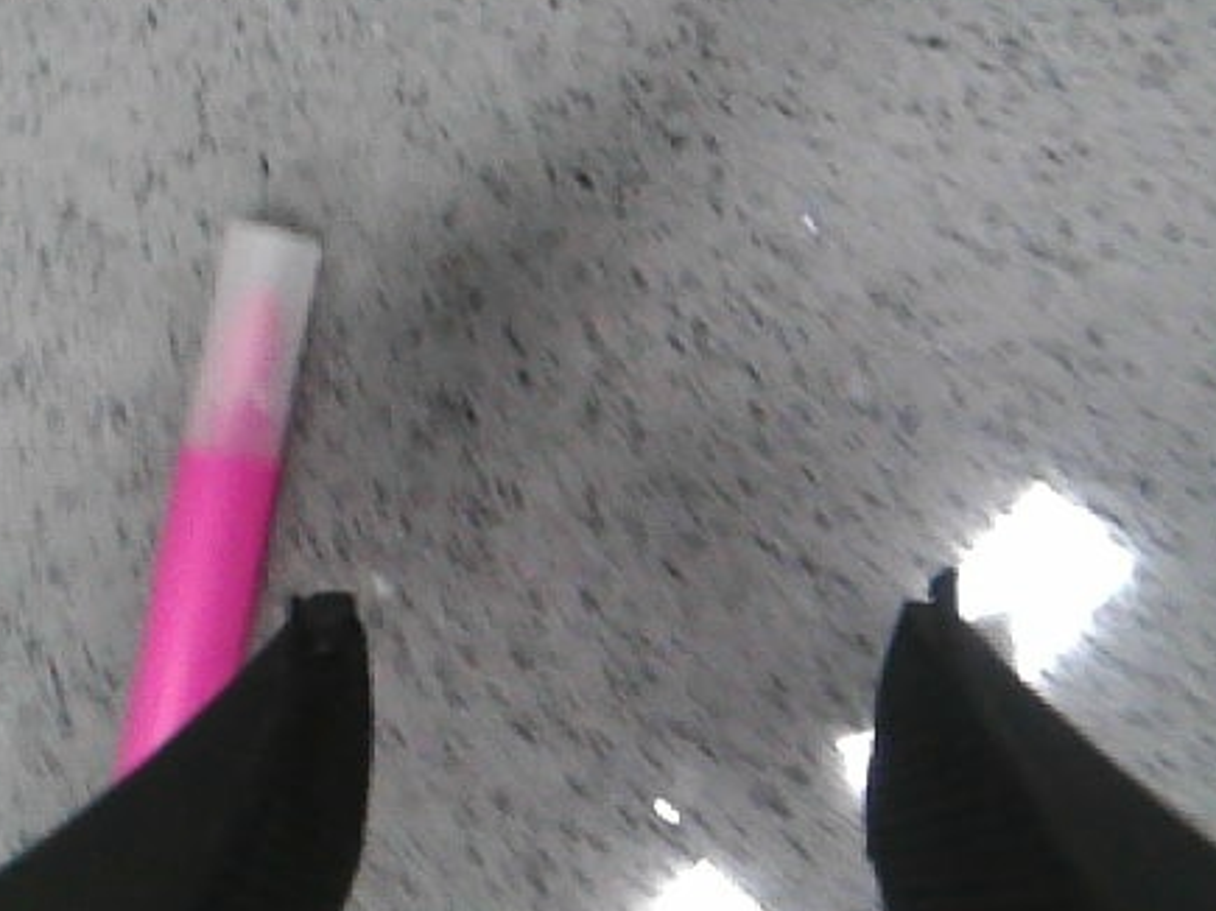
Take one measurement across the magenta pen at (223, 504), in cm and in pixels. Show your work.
Real size ~ 1.6 cm
Endpoints: (172, 494), (274, 514)
Size in the image = sqrt((274 - 172)**2 + (514 - 494)**2) = 104 px
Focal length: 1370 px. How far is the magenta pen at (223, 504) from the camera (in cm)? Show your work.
Distance from the camera = focal length * real size / size in the image = 1370 * 1.6 / 104 = 21.1 cm
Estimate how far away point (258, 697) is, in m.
0.092
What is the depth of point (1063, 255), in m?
0.220
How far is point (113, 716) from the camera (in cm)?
22.5
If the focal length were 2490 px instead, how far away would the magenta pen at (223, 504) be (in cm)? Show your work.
Distance from the camera = focal length * real size / size in the image = 2490 * 1.6 / 104 = 38.3 cm
